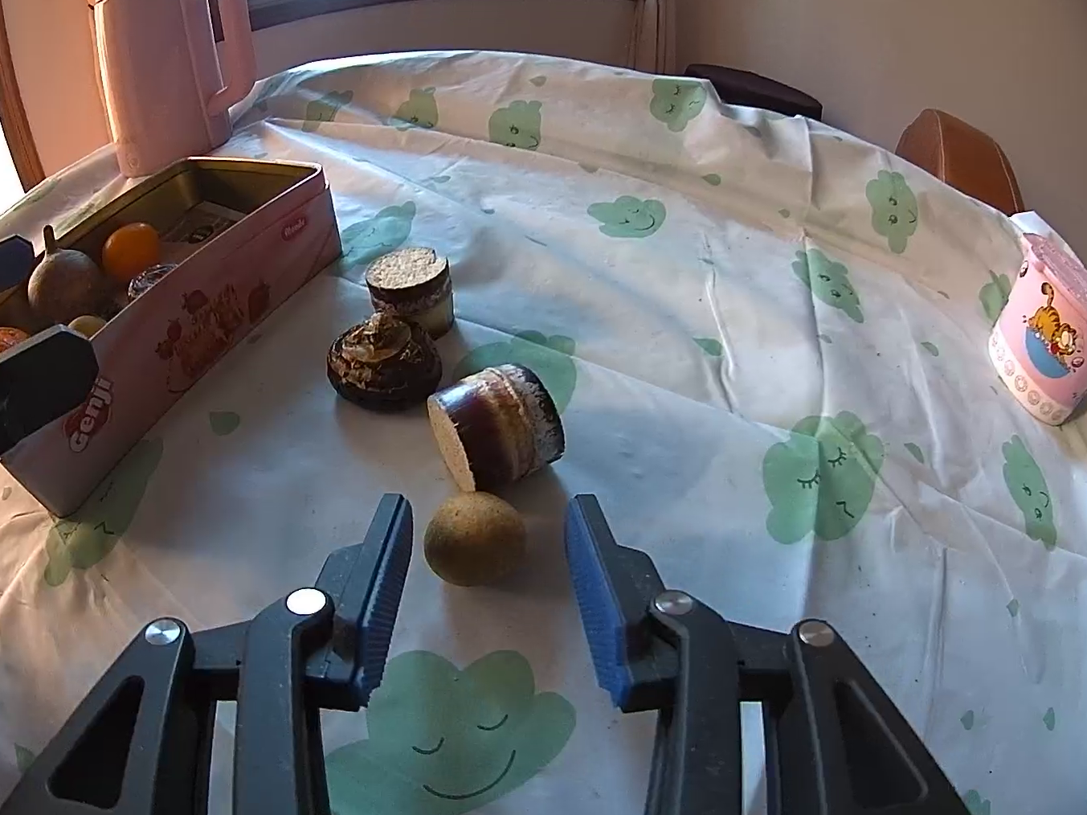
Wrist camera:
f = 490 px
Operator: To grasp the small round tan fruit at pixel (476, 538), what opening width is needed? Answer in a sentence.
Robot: The breadth of the small round tan fruit at pixel (476, 538) is about 2.5 centimetres.
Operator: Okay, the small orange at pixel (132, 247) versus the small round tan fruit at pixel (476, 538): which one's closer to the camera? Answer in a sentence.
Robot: In the comparison between the small orange at pixel (132, 247) and the small round tan fruit at pixel (476, 538), the closer to the camera is the small round tan fruit.
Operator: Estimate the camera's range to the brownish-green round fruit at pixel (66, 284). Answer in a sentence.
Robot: As far as I can tell, the brownish-green round fruit at pixel (66, 284) is 18.8 centimetres from the camera.
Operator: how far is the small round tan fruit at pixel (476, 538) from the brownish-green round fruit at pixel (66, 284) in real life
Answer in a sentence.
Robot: The vector from the brownish-green round fruit at pixel (66, 284) to the small round tan fruit at pixel (476, 538) has a length of 24.8 centimetres.
